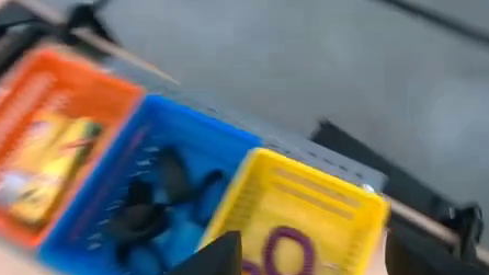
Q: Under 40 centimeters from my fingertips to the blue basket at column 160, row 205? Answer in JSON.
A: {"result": true}
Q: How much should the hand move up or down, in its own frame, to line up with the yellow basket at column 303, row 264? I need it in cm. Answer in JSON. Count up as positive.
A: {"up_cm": -11.3}
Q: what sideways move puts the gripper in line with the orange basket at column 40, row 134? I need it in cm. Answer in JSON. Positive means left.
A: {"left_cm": 23.5}
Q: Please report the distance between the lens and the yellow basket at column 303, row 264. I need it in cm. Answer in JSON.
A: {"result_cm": 30.5}
